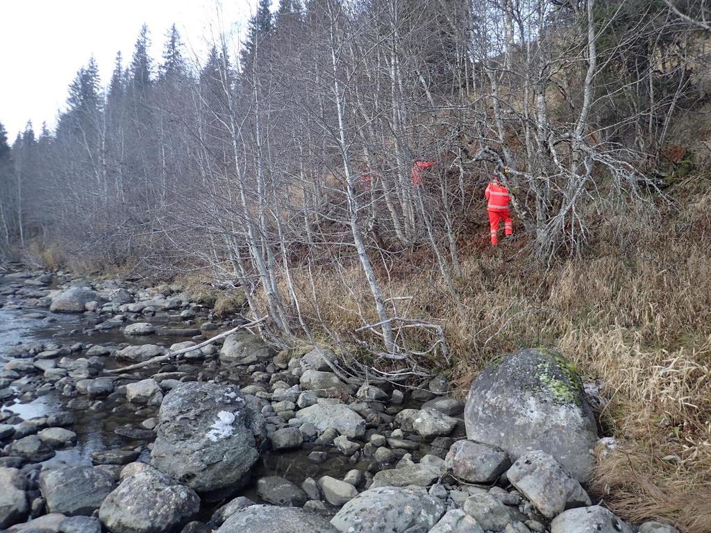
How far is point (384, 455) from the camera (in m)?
4.816
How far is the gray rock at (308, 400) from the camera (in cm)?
618.0
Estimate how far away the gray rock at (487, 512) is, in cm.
356.1
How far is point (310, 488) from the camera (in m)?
4.301
